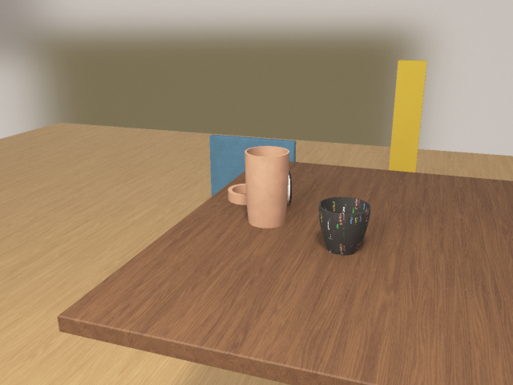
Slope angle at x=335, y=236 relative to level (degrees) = 77°
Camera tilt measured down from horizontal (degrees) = 19°
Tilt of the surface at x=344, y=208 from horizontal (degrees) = 83°
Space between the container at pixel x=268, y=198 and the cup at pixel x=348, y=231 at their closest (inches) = 4.3in
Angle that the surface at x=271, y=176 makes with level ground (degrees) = 89°
